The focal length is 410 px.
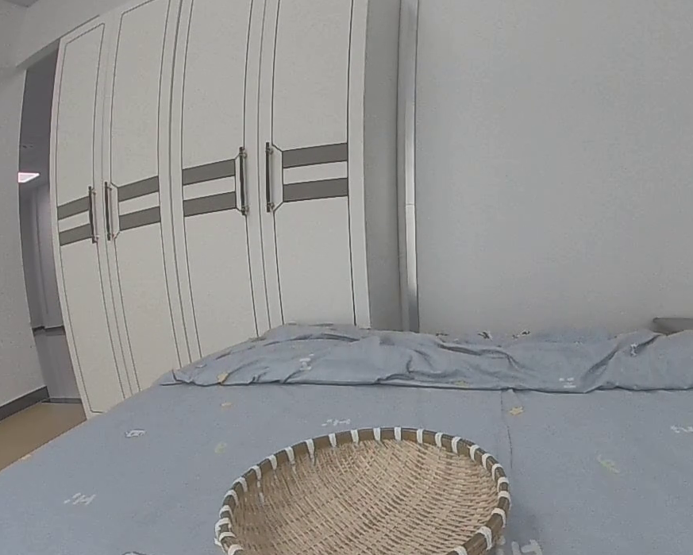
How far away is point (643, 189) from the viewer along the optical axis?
1.574 m

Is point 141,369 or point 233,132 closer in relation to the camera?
point 233,132

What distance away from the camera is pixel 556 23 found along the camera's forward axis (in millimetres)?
1688

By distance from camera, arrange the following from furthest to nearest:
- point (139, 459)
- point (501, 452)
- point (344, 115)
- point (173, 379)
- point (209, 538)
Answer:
point (344, 115) → point (173, 379) → point (139, 459) → point (501, 452) → point (209, 538)

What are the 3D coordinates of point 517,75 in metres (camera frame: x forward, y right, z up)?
(1.759, 0.697, 0.958)

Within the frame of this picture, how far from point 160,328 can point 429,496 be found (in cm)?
163.0

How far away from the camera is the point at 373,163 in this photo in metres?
1.588

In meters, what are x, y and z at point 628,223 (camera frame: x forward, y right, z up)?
(1.601, 1.223, 0.314)

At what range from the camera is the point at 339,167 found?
58.51 inches

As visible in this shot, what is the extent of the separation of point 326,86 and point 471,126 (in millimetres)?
708

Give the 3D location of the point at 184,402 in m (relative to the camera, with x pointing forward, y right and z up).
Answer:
(0.948, -0.384, -0.263)

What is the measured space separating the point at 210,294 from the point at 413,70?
1.290m

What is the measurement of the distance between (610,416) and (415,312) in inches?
53.37

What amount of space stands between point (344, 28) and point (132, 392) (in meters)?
1.705

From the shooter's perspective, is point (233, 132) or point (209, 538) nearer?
point (209, 538)

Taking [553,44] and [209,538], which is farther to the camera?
[553,44]

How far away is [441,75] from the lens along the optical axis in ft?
6.137

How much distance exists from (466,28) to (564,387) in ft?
5.820

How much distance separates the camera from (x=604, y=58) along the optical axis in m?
1.619

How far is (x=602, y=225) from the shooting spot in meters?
1.644

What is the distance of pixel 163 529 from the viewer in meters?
0.444

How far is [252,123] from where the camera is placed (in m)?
1.585

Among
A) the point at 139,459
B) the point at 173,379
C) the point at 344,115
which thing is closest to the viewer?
the point at 139,459
